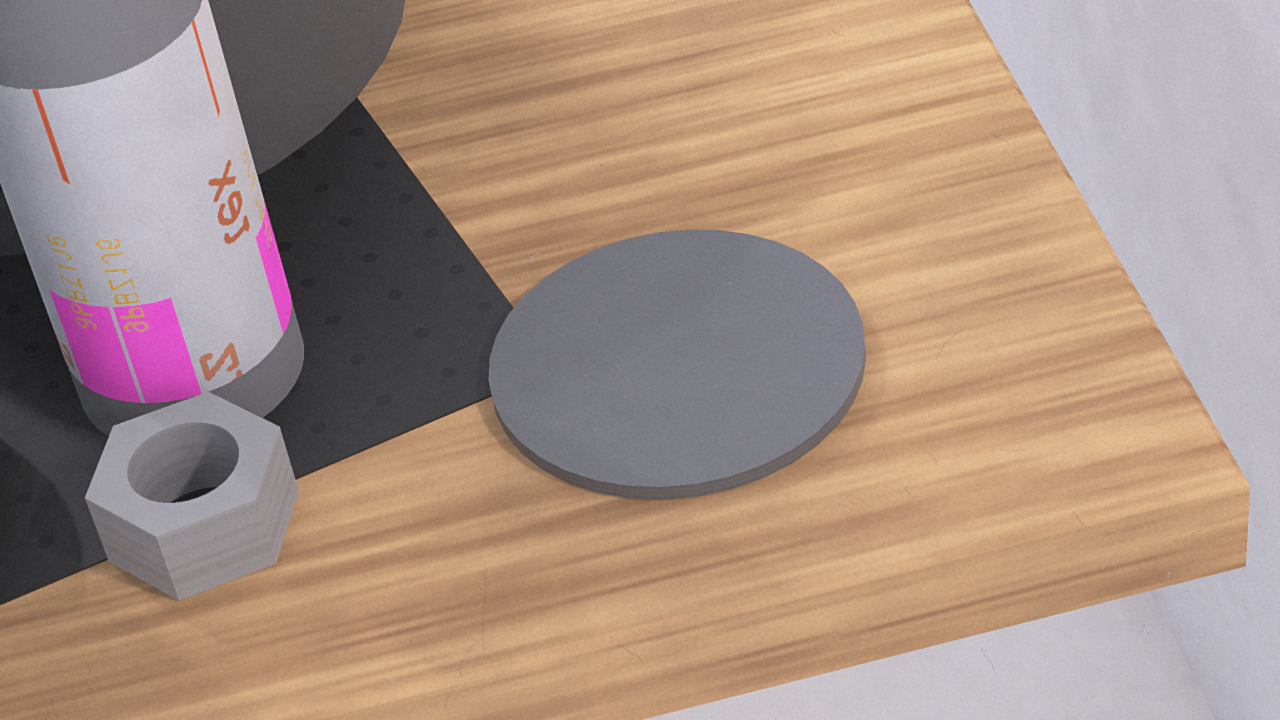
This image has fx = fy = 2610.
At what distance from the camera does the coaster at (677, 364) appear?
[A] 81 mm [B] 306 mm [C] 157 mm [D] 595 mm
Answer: D
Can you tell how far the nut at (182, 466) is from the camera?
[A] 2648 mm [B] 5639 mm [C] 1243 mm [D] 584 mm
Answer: D
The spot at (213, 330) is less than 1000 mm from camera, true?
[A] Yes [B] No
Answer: A
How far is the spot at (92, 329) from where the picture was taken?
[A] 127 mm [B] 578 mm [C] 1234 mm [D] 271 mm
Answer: B
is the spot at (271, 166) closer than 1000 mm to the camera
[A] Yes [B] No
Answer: A
